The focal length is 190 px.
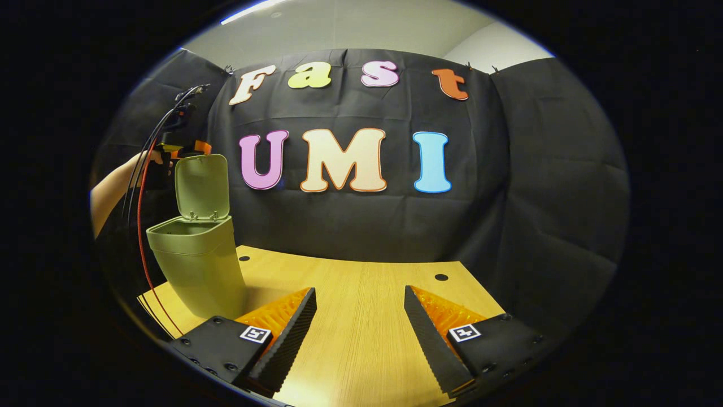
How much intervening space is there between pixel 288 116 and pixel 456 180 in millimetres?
895

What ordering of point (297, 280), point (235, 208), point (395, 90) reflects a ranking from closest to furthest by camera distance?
point (297, 280), point (395, 90), point (235, 208)

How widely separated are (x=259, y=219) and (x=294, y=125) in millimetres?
557

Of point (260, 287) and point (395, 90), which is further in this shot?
point (395, 90)

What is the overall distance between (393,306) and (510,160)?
984 millimetres

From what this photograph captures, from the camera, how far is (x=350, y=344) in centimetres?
31.2

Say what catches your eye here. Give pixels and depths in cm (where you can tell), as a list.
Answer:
- wooden table [361, 339]: 33.3 cm
- green garbage bin [198, 271]

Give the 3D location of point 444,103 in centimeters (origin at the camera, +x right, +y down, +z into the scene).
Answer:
(42.1, -60.7, 71.3)

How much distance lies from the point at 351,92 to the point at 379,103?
0.540 ft

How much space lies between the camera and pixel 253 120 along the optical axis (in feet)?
2.452

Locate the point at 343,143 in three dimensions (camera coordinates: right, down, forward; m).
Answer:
(-0.086, -0.325, 0.753)

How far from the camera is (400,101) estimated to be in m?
0.722

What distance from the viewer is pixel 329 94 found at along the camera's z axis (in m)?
0.729

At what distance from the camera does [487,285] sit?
2.711 feet

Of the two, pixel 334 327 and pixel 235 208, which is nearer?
pixel 334 327

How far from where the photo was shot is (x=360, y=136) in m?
0.747

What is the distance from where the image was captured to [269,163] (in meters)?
0.774

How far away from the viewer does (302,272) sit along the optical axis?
0.655m
